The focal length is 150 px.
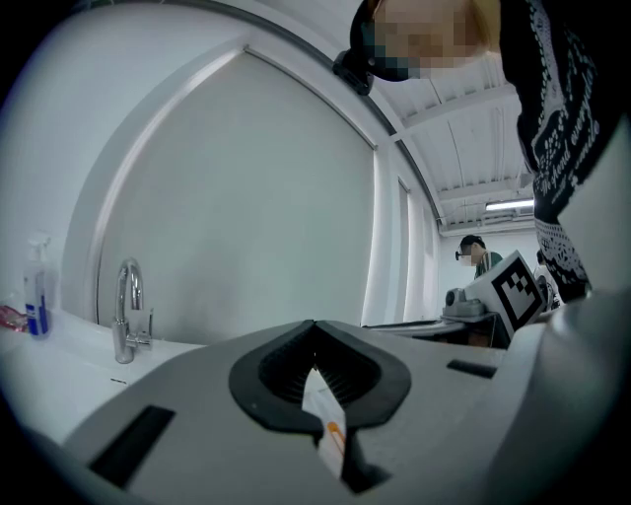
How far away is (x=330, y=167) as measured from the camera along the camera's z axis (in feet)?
3.093

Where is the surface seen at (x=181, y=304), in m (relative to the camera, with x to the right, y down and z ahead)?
(-0.500, 0.197, 0.425)

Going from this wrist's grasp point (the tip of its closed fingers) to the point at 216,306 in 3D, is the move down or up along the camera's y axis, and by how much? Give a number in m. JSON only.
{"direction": "down", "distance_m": 0.165}

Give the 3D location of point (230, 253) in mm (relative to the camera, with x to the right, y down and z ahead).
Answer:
(-350, 10, 555)

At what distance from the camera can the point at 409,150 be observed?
1.405 m

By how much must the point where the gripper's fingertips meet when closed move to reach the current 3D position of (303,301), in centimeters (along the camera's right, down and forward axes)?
(-7.9, 21.3, 65.9)

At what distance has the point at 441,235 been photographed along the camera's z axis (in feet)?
10.283

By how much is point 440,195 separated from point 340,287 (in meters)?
2.790

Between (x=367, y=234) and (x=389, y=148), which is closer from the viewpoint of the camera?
(x=367, y=234)

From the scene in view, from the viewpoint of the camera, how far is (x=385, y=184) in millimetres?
1298

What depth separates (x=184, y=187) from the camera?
439mm

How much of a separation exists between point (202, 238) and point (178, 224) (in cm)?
10.5

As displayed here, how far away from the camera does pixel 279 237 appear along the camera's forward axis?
699 millimetres

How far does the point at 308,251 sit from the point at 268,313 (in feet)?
1.227

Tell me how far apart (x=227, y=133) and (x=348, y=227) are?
35.44 inches

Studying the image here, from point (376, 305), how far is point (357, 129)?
1.620 meters

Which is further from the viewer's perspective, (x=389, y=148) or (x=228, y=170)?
(x=389, y=148)

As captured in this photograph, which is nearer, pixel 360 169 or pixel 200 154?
pixel 200 154

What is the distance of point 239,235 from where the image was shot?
580 millimetres

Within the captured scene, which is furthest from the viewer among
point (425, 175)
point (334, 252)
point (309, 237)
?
point (425, 175)

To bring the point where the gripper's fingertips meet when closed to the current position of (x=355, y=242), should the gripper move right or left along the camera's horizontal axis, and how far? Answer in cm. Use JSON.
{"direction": "right", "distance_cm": 27.8}

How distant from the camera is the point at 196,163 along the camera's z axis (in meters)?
0.459

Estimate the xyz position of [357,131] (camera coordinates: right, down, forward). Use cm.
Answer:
(40.2, -117.9, 120.3)

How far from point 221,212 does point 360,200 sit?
39.07 inches

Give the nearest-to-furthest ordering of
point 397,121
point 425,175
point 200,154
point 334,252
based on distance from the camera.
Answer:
1. point 200,154
2. point 334,252
3. point 397,121
4. point 425,175

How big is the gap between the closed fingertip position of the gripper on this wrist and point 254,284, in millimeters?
583

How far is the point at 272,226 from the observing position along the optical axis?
67.8 centimetres
